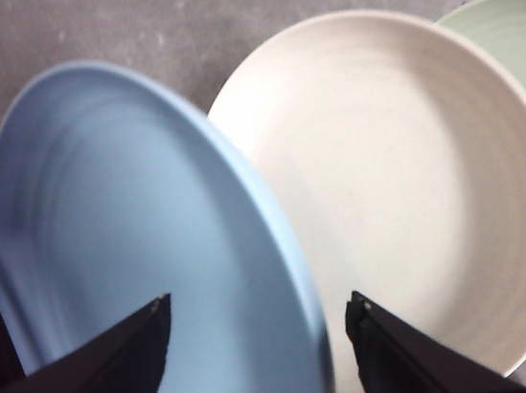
How big is the gap between the gripper tips and the blue plate at pixel [122, 200]?
1) 0.188m
2) 0.388m
3) 0.801m
4) 0.091m
Answer:
4
Is the cream-white plate at pixel [404, 154] to your left, gripper-wise?
1) Yes
2) No
Answer:
2
Going by the picture from the wrist, should the gripper shift up or shift down to point at the cream-white plate at pixel [404, 154]?
1) up
2) down
Answer:
1
How much does the wrist need to advance for the fingertips to be even with the cream-white plate at pixel [404, 154]?
1) 0.050m
2) 0.106m
Answer:
2
